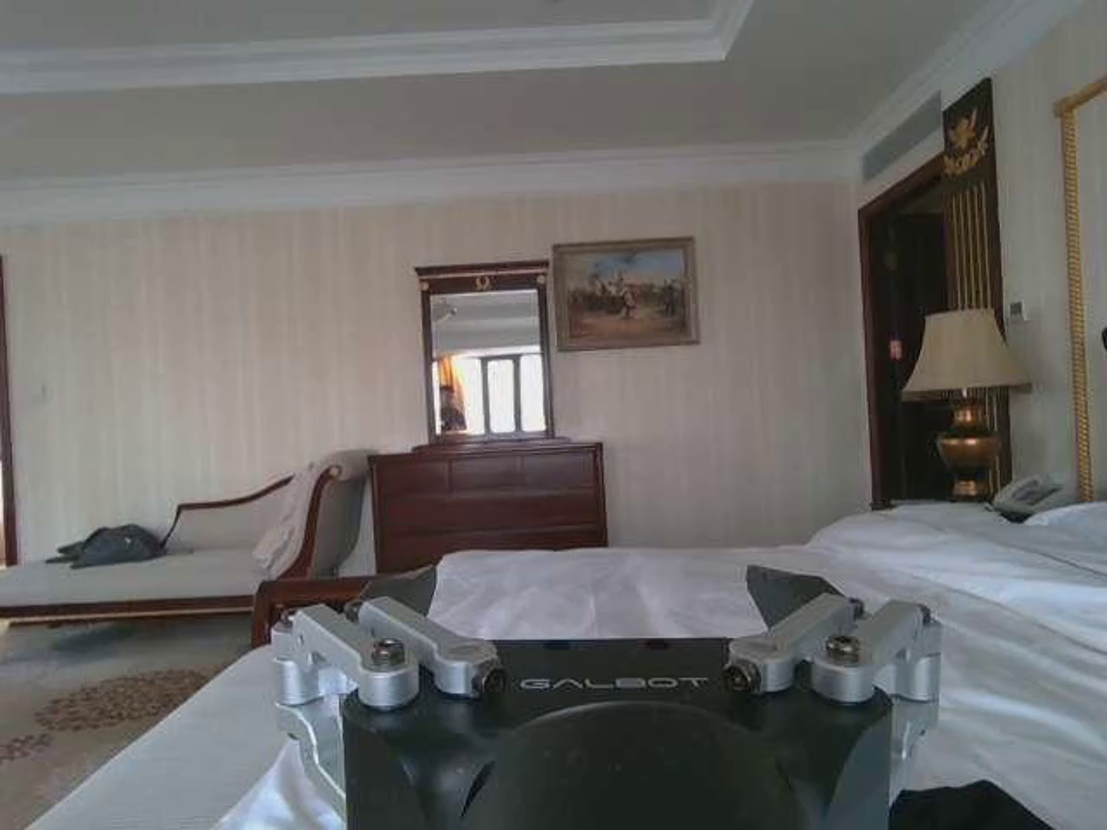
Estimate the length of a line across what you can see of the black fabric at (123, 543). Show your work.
Real size: about 49.4 cm
Endpoints: (60, 552), (158, 539)
Size in pixels = sqrt((158 - 60)^2 + (552 - 539)^2) = 99 px
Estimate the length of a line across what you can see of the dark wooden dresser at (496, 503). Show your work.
Real size: about 112.4 cm
Endpoints: (374, 511), (602, 497)
Size in pixels = sqrt((602 - 374)^2 + (511 - 497)^2) = 228 px
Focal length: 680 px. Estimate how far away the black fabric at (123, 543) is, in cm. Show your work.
Distance = focal length * real size / size in pixels = 680 * 49.4 / 99 = 339.3 cm
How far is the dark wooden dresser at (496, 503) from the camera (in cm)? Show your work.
Distance = focal length * real size / size in pixels = 680 * 112.4 / 228 = 335.2 cm
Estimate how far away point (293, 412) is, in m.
3.810
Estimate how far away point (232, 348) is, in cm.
380.2
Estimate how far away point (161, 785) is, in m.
1.067
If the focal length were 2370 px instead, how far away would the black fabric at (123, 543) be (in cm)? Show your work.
Distance = focal length * real size / size in pixels = 2370 * 49.4 / 99 = 1182.6 cm
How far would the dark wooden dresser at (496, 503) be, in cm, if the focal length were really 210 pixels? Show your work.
Distance = focal length * real size / size in pixels = 210 * 112.4 / 228 = 103.5 cm
